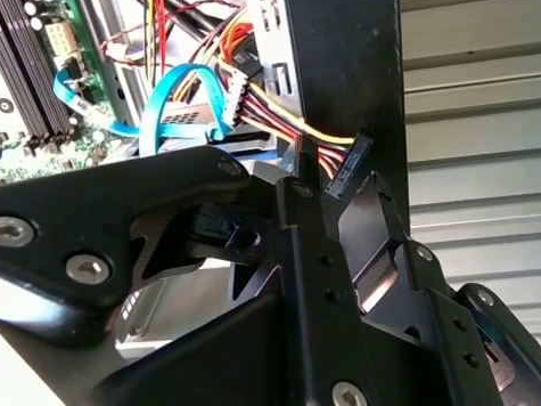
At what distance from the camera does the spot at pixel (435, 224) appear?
The camera is 38.3 cm from the spot at pixel (435, 224).
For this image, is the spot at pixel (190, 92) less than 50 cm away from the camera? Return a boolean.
true
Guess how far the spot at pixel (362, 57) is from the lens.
The camera is 15.1 cm from the spot at pixel (362, 57).
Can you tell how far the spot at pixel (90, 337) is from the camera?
The spot at pixel (90, 337) sits about 7.1 cm away.
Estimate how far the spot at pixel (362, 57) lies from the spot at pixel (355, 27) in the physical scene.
It comes to 1.0 cm.
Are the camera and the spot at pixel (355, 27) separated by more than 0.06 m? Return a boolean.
true
